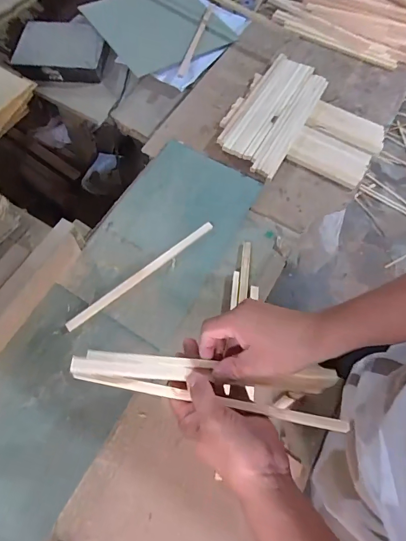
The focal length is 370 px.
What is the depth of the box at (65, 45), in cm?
90.6
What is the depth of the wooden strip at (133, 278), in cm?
62.1
